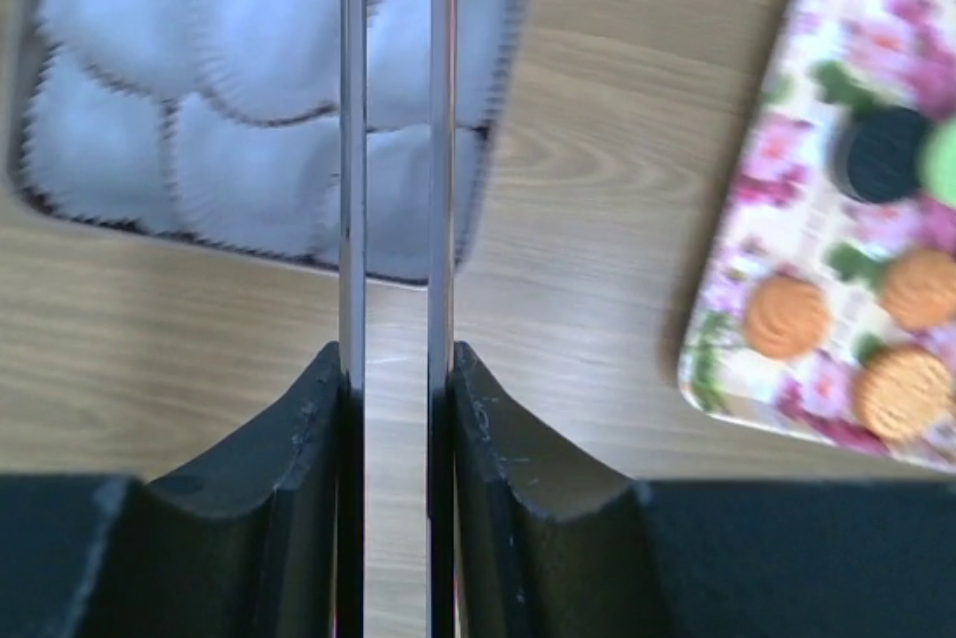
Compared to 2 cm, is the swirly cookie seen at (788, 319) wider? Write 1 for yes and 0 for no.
1

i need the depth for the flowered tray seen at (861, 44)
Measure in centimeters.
Around 31.8 cm.

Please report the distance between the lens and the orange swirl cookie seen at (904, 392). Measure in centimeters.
33.9 cm from the camera.

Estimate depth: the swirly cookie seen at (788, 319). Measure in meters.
Around 0.327 m.

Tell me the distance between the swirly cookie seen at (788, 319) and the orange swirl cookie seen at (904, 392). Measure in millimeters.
Just about 77 mm.

